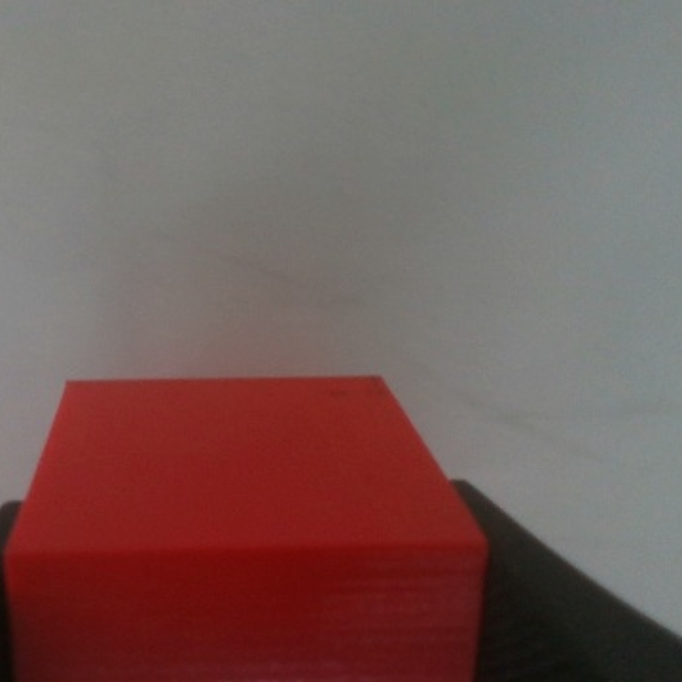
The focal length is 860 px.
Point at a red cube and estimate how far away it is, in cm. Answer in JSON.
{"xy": [249, 546], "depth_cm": 8.9}
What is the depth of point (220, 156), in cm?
15.0
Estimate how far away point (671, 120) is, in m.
0.153
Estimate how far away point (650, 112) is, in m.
0.152
